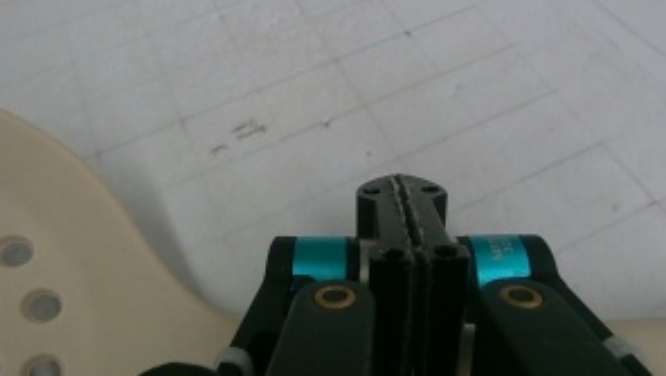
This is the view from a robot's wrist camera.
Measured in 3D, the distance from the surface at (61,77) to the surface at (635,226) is 16 centimetres.
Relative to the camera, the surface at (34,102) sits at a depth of 14 centimetres.
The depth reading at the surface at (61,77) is 15 centimetres.
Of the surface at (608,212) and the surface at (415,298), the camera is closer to the surface at (415,298).
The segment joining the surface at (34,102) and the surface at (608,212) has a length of 16 centimetres.
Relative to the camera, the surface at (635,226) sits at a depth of 11 centimetres.
